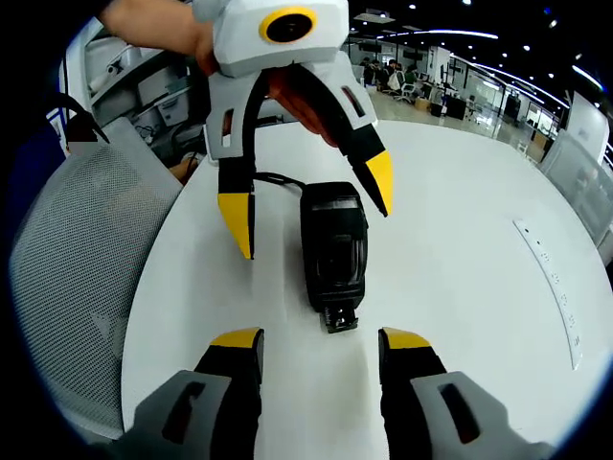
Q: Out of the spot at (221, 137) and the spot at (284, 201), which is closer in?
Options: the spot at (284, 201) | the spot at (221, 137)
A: the spot at (221, 137)
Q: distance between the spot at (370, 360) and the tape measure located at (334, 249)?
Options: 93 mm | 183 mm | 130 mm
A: 93 mm
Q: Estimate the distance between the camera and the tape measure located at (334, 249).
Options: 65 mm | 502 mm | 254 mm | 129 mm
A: 129 mm
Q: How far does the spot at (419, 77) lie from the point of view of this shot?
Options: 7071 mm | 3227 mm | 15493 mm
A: 3227 mm
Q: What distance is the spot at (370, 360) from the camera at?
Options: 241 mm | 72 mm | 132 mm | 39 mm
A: 132 mm
